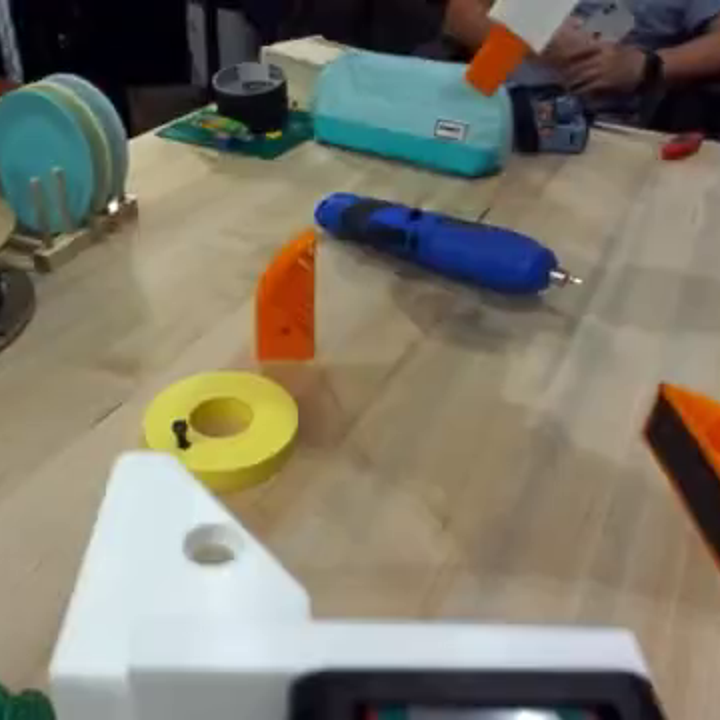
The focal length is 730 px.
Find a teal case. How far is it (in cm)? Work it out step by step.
Location: (401, 109)
Edge pixels: (317, 91), (511, 130)
Span in the image = sqrt((511 - 317)**2 + (130 - 91)**2) = 198 px
Physical span ~ 22.2 cm
Distance = focal length * physical span / span in the image = 730 * 22.2 / 198 = 81.8 cm
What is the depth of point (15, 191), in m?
0.621
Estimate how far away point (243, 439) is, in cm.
40.6
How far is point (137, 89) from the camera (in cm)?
245.5
